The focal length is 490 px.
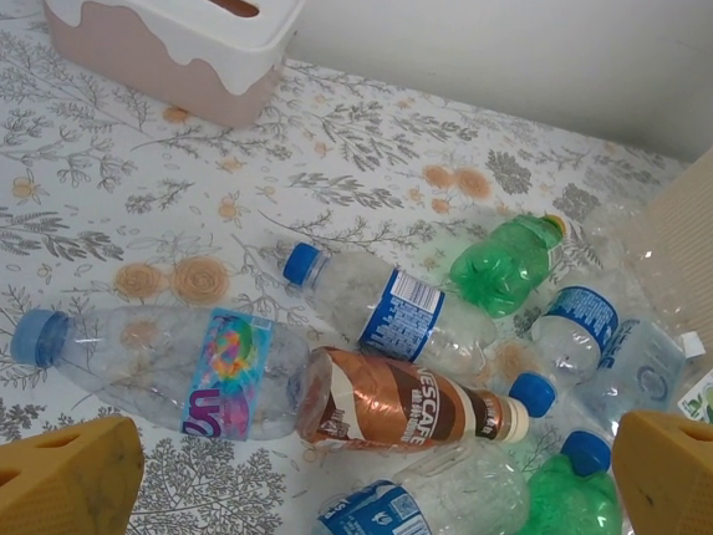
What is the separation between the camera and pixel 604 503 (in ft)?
1.01

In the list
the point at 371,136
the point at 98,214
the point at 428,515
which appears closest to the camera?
the point at 428,515

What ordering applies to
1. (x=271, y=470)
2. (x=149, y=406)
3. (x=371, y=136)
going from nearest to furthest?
(x=149, y=406), (x=271, y=470), (x=371, y=136)

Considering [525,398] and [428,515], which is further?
[525,398]

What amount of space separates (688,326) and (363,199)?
0.32 meters

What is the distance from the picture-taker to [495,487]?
0.928ft

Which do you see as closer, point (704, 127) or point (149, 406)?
point (149, 406)

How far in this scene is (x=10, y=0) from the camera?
42.7cm

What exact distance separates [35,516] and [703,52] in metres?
0.77

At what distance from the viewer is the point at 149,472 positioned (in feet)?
0.94

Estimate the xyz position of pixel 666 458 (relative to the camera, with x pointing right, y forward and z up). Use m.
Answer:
(0.050, 0.077, -0.031)

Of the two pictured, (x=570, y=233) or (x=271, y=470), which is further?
(x=570, y=233)

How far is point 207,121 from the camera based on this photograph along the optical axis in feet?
1.41

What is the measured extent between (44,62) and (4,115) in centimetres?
6.6

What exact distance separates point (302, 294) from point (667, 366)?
0.981 feet

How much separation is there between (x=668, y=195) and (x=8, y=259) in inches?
22.56

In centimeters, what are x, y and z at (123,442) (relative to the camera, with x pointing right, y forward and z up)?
(-4.3, 9.1, -3.2)

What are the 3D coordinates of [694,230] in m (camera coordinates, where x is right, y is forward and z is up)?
(0.325, 0.458, 0.035)

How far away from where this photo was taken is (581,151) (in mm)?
607

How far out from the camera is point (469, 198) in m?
0.49

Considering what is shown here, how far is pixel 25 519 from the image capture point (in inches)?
2.64

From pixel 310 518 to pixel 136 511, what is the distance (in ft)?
0.33

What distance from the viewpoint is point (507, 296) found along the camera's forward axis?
37.2cm
